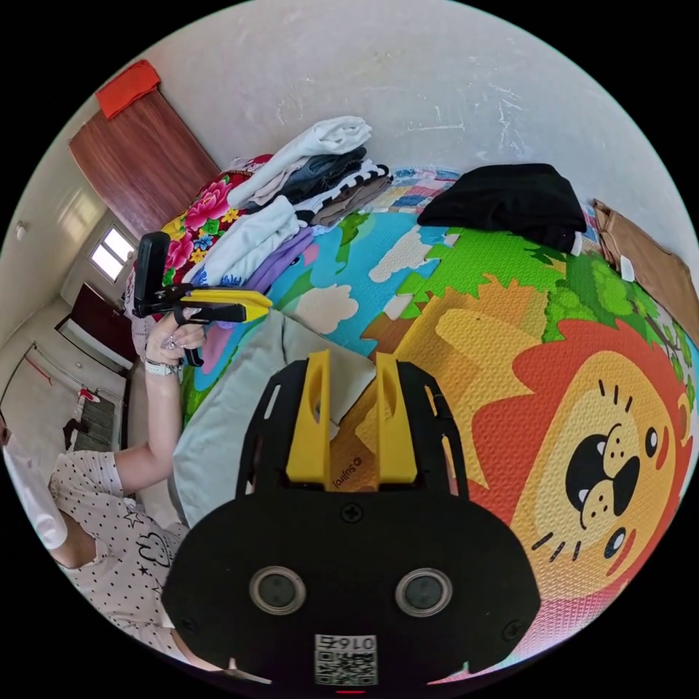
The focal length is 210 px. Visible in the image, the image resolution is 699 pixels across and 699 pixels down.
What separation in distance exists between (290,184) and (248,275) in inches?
12.11

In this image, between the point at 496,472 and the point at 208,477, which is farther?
the point at 208,477

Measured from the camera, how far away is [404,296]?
1.027 ft

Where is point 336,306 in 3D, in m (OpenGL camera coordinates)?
(-0.024, 0.090, -0.366)

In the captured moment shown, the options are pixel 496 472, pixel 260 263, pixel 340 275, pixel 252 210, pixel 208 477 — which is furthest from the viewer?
pixel 252 210

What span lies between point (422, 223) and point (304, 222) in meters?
0.328

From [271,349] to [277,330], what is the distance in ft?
0.123

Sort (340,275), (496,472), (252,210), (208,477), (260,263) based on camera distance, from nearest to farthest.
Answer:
1. (496,472)
2. (208,477)
3. (340,275)
4. (260,263)
5. (252,210)

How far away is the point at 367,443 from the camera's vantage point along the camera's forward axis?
0.222 m

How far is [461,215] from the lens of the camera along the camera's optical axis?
0.310 metres

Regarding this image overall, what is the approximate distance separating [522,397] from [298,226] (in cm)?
63.6

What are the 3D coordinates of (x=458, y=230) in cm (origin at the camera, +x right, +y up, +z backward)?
(22.6, 25.9, -34.4)

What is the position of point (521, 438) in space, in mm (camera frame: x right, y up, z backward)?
(175, -84, -154)

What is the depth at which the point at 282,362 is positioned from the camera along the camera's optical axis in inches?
11.69

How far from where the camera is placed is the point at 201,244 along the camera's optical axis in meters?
0.721

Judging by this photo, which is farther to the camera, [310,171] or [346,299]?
[310,171]

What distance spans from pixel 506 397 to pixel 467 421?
0.051m

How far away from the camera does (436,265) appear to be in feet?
1.049

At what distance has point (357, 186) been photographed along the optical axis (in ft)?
1.809

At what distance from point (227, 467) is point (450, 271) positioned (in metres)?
0.473

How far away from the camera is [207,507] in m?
0.235

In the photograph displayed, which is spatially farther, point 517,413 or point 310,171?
point 310,171

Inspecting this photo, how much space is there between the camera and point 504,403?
7.07 inches
